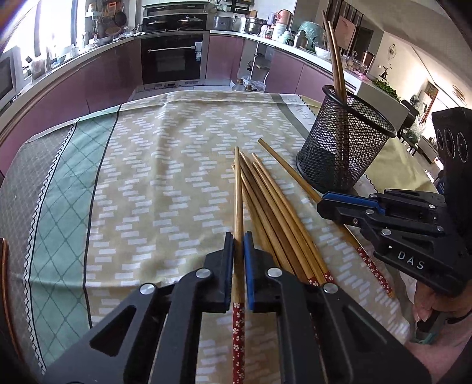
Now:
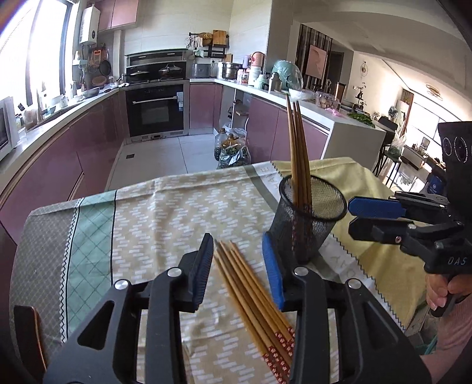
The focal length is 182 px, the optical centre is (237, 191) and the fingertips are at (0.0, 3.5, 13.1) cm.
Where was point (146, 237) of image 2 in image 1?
[148, 143]
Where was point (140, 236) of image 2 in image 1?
[141, 143]
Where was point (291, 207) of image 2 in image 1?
[337, 103]
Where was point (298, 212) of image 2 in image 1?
[345, 108]
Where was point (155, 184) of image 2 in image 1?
[168, 96]
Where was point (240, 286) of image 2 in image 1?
[265, 207]
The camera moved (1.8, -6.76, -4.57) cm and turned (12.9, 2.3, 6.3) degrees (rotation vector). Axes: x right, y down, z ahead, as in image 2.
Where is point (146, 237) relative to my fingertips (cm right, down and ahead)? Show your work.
In image 1: (148, 143)
Lens distortion: too large to triangulate
Depth ≈ 23.6 cm
Right of the camera ≈ -13.2 cm
Down from the camera ≈ 6.7 cm
Offset = (right, down, depth) - fingertips = (-13.2, 6.7, 23.6) - (0.0, 3.5, 13.1) = (-13.2, 3.2, 10.5) cm
Between the fingers? no
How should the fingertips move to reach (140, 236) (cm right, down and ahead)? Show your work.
In image 1: (141, 143)
Lens distortion: too large to triangulate
Depth ≈ 23.6 cm
Right of the camera ≈ -14.3 cm
Down from the camera ≈ 6.7 cm
Offset = (right, down, depth) - fingertips = (-14.3, 6.7, 23.6) - (0.0, 3.5, 13.1) = (-14.3, 3.2, 10.5) cm
Between the fingers? no
